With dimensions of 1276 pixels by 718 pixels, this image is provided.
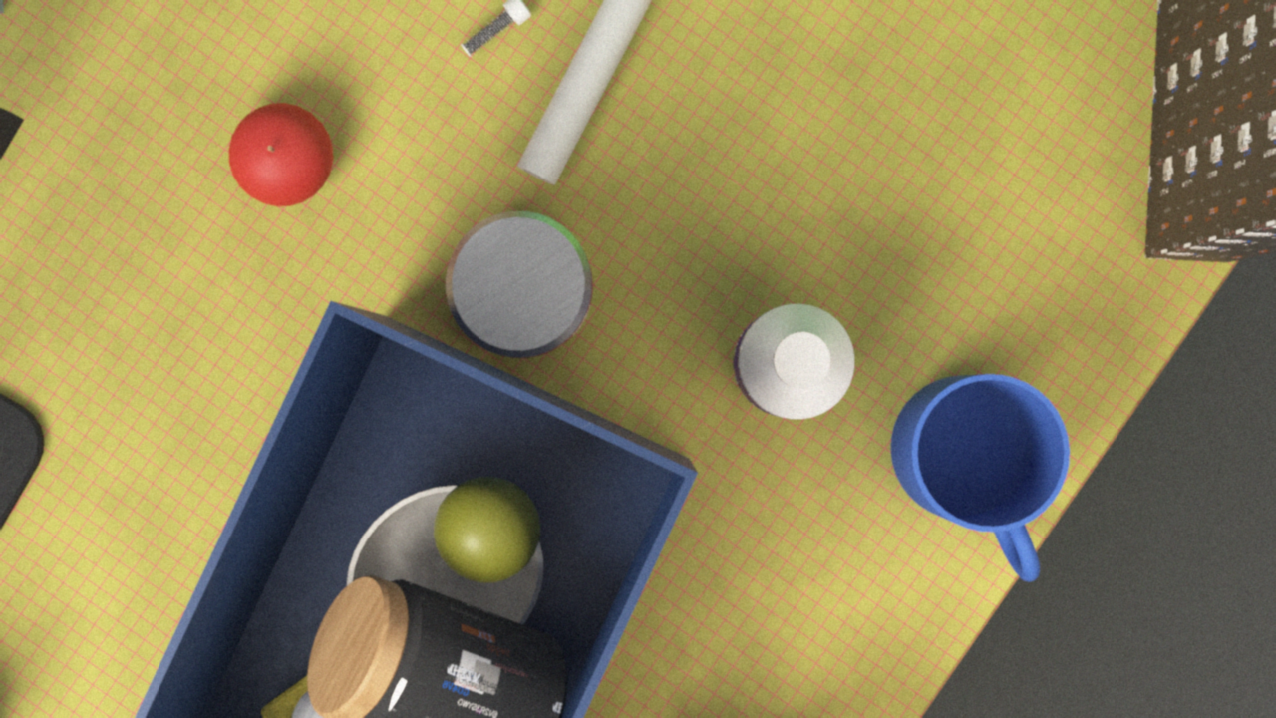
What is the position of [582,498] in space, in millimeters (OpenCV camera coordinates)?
(-33, 82, 1287)

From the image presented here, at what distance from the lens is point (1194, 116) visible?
3.893 ft

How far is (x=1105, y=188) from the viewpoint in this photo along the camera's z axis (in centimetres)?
129.1

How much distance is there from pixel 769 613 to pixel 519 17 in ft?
1.25

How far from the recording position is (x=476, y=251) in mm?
1257

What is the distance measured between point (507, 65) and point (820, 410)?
0.945 ft

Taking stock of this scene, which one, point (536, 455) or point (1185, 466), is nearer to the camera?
point (536, 455)

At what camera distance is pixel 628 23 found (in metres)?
1.27

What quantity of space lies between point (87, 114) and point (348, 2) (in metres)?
0.17

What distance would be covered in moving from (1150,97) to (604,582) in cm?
43.4

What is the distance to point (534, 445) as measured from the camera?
1287mm

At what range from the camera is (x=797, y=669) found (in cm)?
128.8

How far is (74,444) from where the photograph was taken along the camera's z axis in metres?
1.29

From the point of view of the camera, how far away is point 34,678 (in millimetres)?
1290

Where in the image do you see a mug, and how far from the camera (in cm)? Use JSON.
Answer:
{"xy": [983, 458], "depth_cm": 128.5}

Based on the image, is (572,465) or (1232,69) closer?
(1232,69)

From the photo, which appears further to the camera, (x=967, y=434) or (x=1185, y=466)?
(x=1185, y=466)

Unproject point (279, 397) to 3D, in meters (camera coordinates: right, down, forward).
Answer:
(-0.213, 0.023, 1.291)

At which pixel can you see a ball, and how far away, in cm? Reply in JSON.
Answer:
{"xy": [486, 530], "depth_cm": 116.5}
